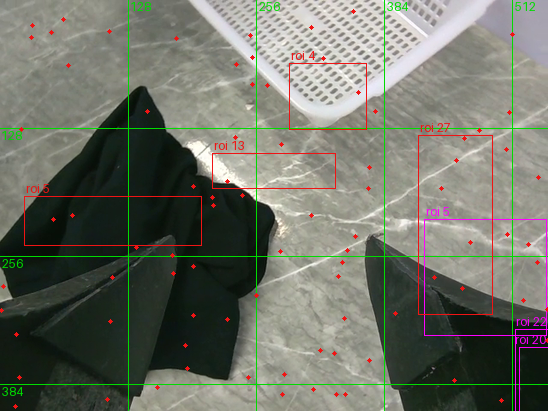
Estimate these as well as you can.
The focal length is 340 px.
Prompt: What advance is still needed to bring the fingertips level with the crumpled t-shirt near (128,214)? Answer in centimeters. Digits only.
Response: 9.0

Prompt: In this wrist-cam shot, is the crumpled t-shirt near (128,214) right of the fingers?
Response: no

